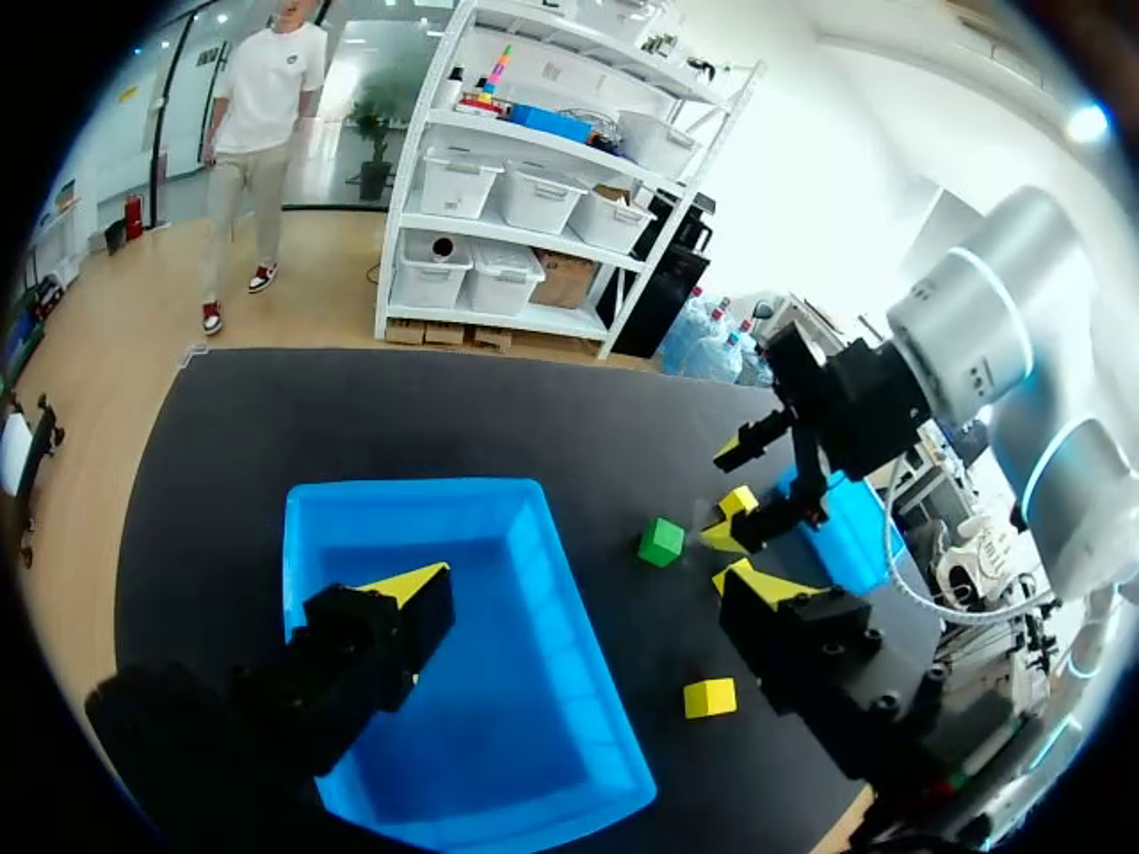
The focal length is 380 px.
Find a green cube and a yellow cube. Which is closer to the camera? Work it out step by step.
Green cube: at (662, 543), depth ~ 31.6 cm
Yellow cube: at (709, 698), depth ~ 22.6 cm
Depths: 22.6 < 31.6
Answer: yellow cube
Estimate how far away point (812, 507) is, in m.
0.199
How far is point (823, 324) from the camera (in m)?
2.223
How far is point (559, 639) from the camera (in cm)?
21.8
